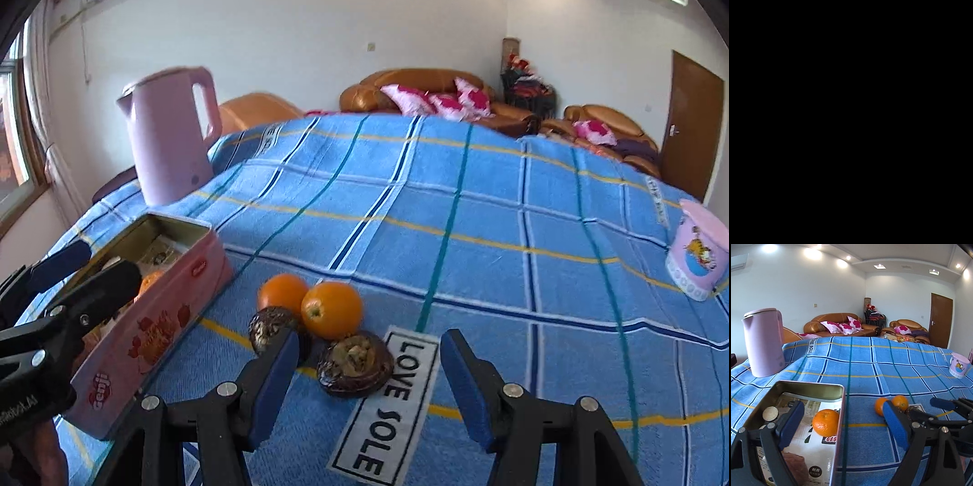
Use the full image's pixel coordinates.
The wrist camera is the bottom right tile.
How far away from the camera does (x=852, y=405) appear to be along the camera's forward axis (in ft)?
0.716

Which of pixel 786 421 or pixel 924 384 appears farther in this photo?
pixel 924 384

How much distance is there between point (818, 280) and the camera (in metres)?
2.166

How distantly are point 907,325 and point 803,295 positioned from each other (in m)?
3.149

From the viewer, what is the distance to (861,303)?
392.6cm

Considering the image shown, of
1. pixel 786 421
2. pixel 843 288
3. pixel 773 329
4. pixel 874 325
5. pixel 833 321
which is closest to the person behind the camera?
pixel 786 421

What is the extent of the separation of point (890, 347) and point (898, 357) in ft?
0.167

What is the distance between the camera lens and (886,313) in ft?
12.663

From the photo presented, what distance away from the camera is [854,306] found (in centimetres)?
357.4

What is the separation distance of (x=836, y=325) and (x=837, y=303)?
46.79 inches

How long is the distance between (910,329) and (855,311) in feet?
6.500

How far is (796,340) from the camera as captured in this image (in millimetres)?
994

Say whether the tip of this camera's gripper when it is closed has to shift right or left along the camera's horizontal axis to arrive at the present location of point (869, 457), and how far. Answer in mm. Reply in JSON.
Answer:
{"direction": "right", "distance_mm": 39}

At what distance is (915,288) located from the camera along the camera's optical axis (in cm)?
293.0

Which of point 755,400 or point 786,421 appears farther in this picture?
point 755,400

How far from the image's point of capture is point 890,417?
97 millimetres

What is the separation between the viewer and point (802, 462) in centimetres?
9.0

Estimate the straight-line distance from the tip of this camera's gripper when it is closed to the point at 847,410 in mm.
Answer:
92

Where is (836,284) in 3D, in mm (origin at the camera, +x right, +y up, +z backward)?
(-401, 2328, -2656)

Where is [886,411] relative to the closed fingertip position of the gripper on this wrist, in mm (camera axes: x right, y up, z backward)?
(47, -6, 19)

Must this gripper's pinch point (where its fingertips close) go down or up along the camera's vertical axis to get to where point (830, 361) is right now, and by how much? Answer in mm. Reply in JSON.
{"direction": "up", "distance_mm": 53}

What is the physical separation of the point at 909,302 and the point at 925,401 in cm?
428.5

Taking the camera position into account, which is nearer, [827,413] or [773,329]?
[827,413]

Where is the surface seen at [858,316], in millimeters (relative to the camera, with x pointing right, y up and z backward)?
(250, 1770, -3891)

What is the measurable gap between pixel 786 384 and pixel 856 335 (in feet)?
7.764

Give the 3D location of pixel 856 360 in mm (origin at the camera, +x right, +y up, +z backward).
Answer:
(16, 16, -390)

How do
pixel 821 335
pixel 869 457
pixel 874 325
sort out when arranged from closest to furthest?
pixel 869 457, pixel 821 335, pixel 874 325
